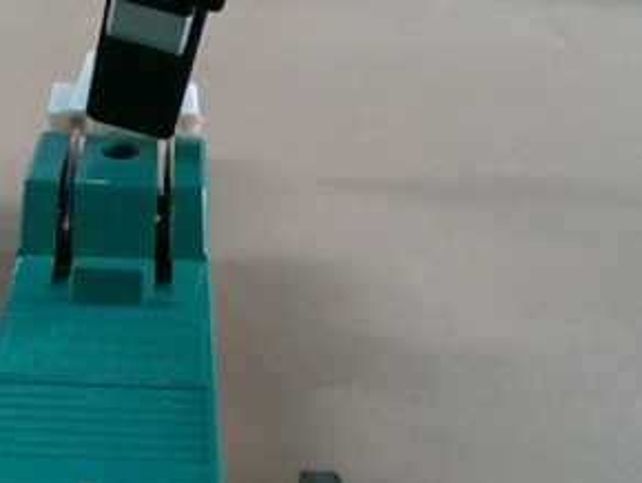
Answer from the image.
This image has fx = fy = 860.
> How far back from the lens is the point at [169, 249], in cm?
It's roughly 19.0 centimeters from the lens.
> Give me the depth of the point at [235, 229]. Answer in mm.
The camera is 269 millimeters from the point at [235, 229].
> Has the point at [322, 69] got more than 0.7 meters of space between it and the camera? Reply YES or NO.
NO
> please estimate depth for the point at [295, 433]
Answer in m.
About 0.193 meters.
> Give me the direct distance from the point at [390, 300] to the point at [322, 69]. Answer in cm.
About 19.5 centimeters apart.
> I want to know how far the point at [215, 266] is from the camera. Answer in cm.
Looks like 24.8 centimeters.
